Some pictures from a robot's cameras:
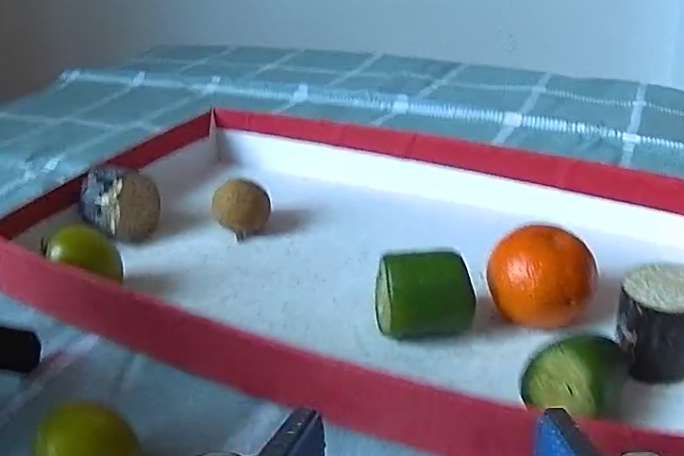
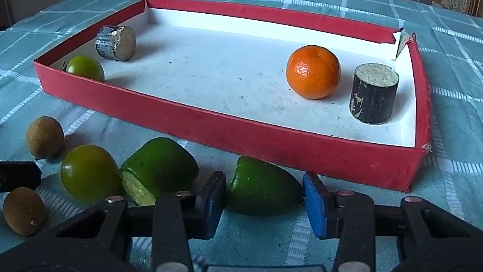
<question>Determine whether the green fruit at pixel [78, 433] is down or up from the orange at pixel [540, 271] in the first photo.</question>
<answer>Down.</answer>
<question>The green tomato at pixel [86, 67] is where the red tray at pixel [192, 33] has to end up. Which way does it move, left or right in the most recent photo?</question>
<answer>Left.</answer>
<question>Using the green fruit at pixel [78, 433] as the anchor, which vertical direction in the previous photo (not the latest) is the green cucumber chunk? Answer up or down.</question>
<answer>Up.</answer>
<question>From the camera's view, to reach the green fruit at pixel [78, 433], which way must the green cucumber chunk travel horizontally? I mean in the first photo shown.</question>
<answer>Left.</answer>
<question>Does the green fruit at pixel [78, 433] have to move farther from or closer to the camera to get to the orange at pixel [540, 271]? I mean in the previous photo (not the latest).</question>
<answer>Farther.</answer>
